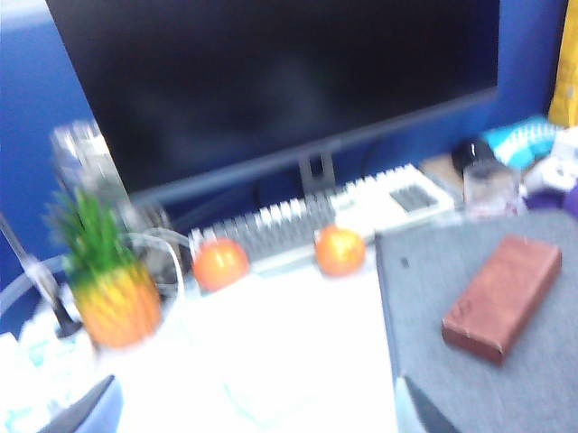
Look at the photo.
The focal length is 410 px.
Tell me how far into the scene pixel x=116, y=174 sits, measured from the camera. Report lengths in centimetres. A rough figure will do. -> 57 centimetres
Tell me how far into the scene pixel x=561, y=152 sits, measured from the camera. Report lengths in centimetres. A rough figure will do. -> 64 centimetres
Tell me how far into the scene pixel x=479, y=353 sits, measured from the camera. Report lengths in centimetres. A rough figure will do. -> 41 centimetres
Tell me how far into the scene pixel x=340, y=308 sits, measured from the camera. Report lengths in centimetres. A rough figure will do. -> 55 centimetres
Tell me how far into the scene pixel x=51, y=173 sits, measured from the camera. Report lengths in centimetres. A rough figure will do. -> 65 centimetres
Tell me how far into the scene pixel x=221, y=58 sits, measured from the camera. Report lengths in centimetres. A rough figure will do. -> 53 centimetres
